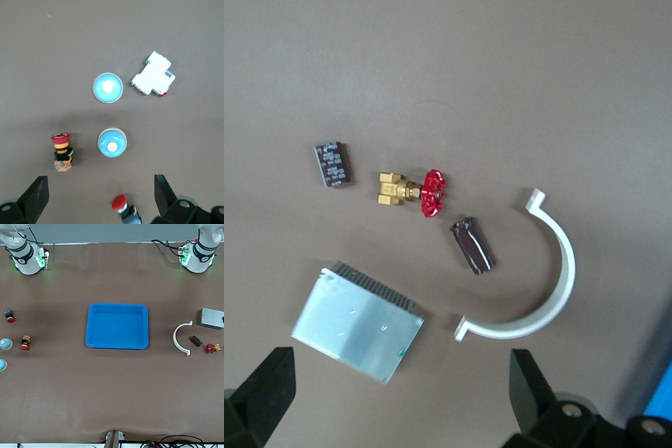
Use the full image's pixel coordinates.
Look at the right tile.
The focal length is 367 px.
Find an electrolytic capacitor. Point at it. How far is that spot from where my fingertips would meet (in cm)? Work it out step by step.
Where the fingertips would meet: pixel (401, 368), depth ≈ 16.4 cm
Electrolytic capacitor: pixel (471, 245), depth ≈ 41.2 cm
Ahead = object depth - fingertip depth = 41.2 - 16.4 = 24.8 cm
Right of the fingertips ≈ 6.3 cm
Down from the fingertips ≈ -4.5 cm
Distance = √(ahead² + right² + down²) = √(24.8² + 6.3² + (-4.5)²) = 26.0 cm
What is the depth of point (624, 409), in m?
0.467
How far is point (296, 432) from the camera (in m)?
0.506
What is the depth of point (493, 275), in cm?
44.1
